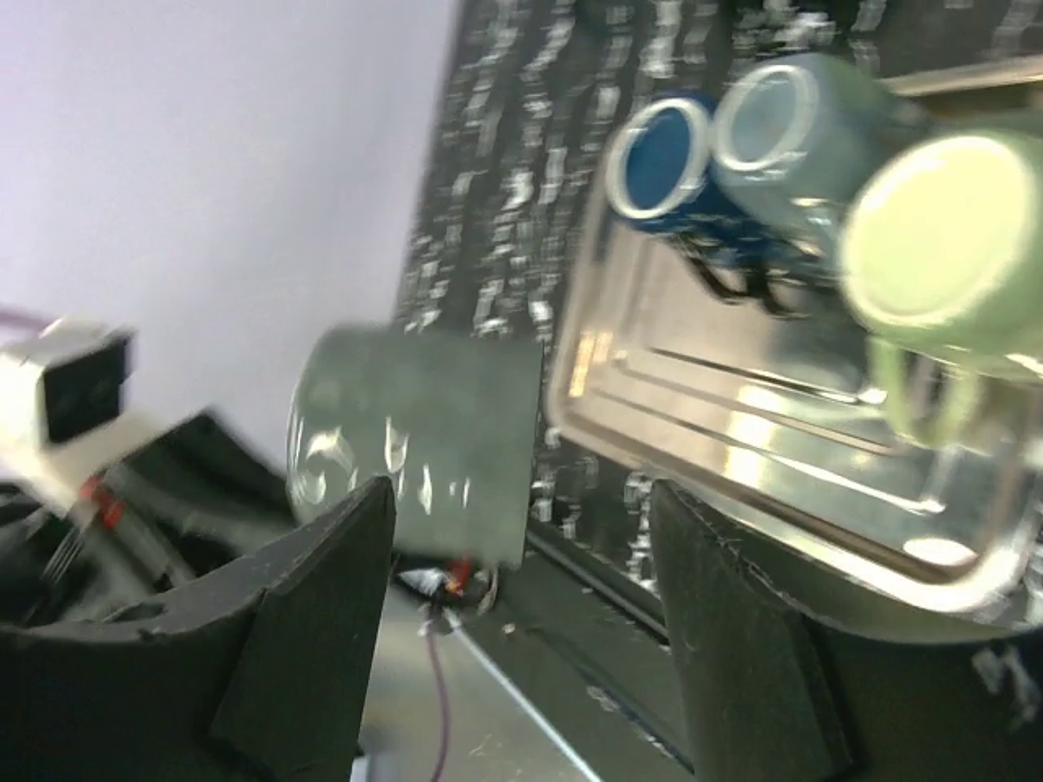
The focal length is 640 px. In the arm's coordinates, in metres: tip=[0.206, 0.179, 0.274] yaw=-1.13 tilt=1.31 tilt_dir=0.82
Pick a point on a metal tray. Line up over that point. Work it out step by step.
Metal tray: at (766, 465)
Where the gripper would land: (972, 513)
Offset right in the picture ≈ -0.105 m
Offset up in the picture ≈ 0.035 m
Picture right, in the arm's axes = (cos(yaw), sin(yaw)) = (cos(-1.13), sin(-1.13)) = (0.427, -0.904)
Picture up, in the arm's axes = (-sin(yaw), cos(yaw)) = (0.904, 0.427)
Move = offset right × picture right + offset up × picture up = -0.105 × (0.427, -0.904) + 0.035 × (0.904, 0.427) = (-0.013, 0.110) m
Goal = tip + move = (0.206, 0.179) + (-0.013, 0.110) = (0.193, 0.289) m
Distance to move = √((-0.013)² + 0.110²) = 0.111 m
Already lined up (within 0.02 m)? 0.111 ≥ 0.02, so no
